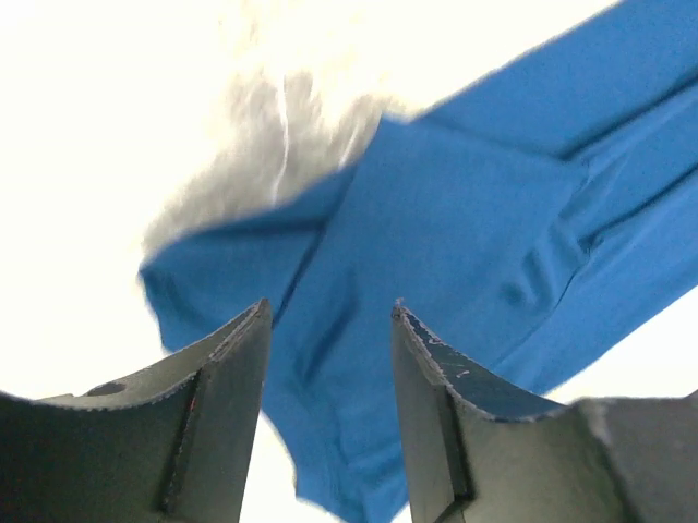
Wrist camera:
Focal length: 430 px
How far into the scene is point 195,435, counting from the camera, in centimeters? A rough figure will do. 8 centimeters
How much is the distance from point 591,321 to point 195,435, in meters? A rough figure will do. 0.31 meters
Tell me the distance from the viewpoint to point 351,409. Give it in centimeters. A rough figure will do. 28 centimeters
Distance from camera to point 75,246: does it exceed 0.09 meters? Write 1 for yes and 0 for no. 1
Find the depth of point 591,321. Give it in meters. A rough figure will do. 0.31 meters
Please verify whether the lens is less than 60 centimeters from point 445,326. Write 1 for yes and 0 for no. 1
